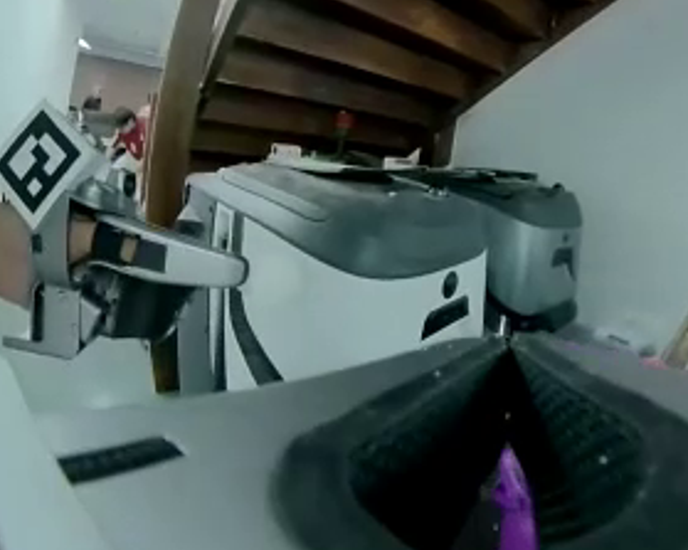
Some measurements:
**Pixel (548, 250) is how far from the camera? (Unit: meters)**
Around 1.098 m

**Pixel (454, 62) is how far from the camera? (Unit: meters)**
Around 1.510 m

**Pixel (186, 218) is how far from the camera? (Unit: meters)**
Around 0.869 m

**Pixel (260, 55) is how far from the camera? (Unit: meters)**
Around 1.412 m

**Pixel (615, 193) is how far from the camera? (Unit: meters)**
Around 1.180 m

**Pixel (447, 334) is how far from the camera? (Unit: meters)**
Around 0.756 m

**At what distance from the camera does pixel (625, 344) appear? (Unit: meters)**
Around 0.928 m

